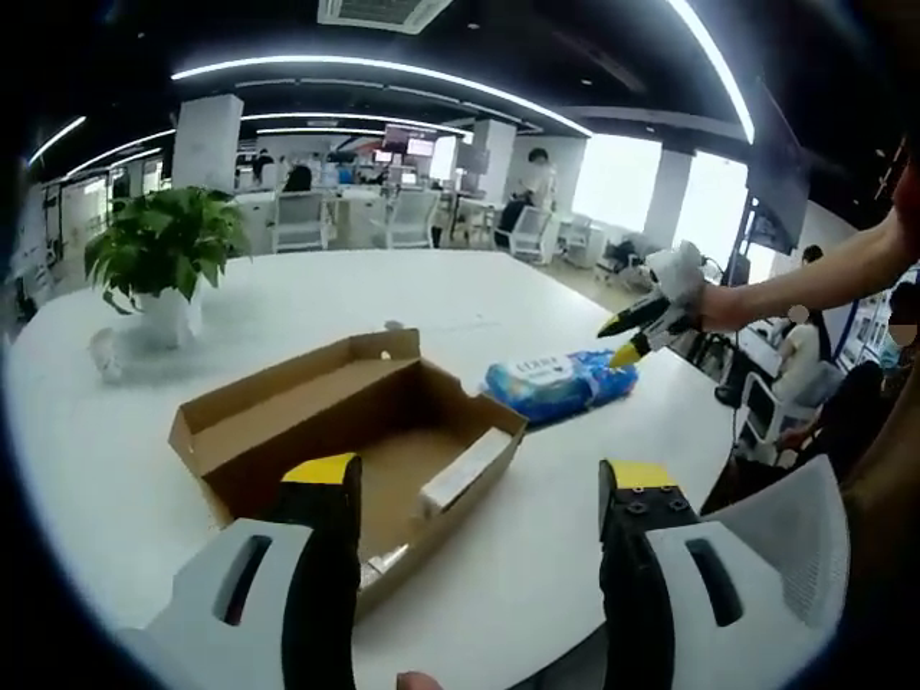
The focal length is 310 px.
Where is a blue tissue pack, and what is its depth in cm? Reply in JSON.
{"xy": [548, 388], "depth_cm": 40.6}
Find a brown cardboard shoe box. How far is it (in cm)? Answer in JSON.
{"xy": [433, 444], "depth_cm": 35.8}
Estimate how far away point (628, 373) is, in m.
0.507
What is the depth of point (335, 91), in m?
3.864
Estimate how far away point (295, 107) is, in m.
4.072
